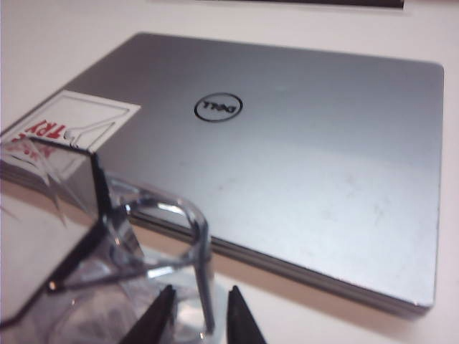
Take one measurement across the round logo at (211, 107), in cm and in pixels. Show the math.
Physical span ≈ 3.9 cm
Endpoints: (194, 107), (242, 107)
Span in pixels = 242 - 194 = 48 px
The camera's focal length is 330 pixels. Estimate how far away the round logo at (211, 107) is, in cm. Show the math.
Depth = focal length * physical span / span in pixels = 330 * 3.9 / 48 = 26.8 cm
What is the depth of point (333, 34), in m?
0.384
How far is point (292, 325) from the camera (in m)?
0.164
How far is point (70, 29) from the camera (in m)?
0.475
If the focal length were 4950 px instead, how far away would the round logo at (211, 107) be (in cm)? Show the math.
Depth = focal length * physical span / span in pixels = 4950 * 3.9 / 48 = 402.2 cm
